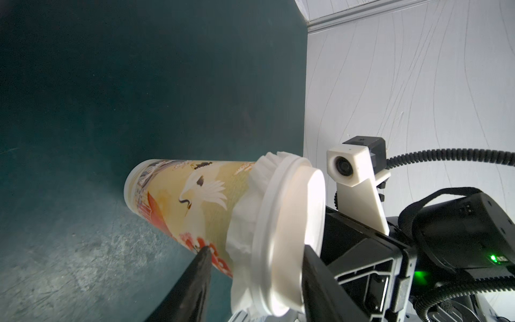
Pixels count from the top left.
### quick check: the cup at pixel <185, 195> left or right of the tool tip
left

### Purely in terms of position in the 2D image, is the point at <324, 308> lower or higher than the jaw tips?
lower

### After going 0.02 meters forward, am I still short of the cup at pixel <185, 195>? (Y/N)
Y

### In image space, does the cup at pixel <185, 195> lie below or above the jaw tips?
above

